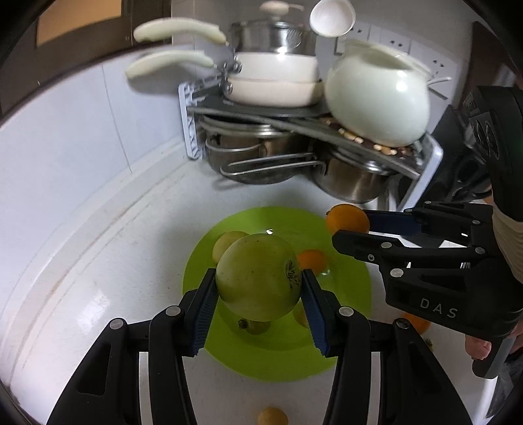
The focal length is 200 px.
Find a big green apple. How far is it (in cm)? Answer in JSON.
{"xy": [258, 278], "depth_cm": 8.9}
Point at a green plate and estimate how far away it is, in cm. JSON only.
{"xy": [346, 288], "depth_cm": 21.6}
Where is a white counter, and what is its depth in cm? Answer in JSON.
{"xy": [98, 278], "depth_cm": 21.1}
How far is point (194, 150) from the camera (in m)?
0.371
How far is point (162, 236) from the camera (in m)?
0.268
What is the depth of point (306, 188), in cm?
35.0
